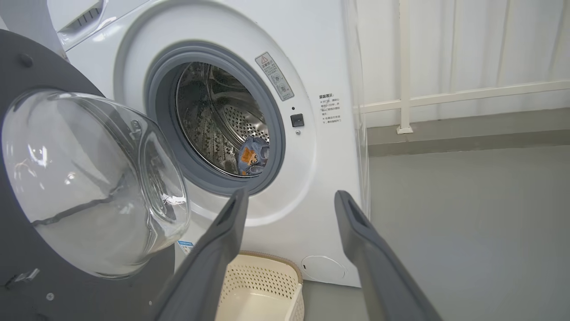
Tell me how far it is between the clothes @ x=251, y=156 and the basket @ x=262, y=285.
(1) 14 inches (2) 8 inches
Answer:
(1) 14 inches
Measure the point at x=382, y=217 to the point at x=273, y=51, straight line.
(1) 6 inches (2) 26 inches (3) 10 inches (4) 16 inches
Answer:
(2) 26 inches
I want to know how far the point at x=378, y=121 is from the rail @ x=467, y=94.
(1) 55 inches (2) 16 inches (3) 103 inches (4) 30 inches
Answer:
(2) 16 inches
What's the camera's distance to the basket @ x=262, y=285?
(1) 23 inches (2) 7 inches (3) 13 inches (4) 4 inches
Answer:
(1) 23 inches
camera to the rail @ x=467, y=94 distance pls
(1) 40 inches (2) 56 inches
Answer:
(1) 40 inches
State how much farther from the camera the point at x=378, y=121 is than the clothes @ x=251, y=156.
(1) 9 inches (2) 23 inches (3) 14 inches (4) 37 inches
Answer:
(2) 23 inches
Please give distance of the point at x=273, y=17 from the point at x=325, y=42. A rough figure will do.
Answer:
3 inches
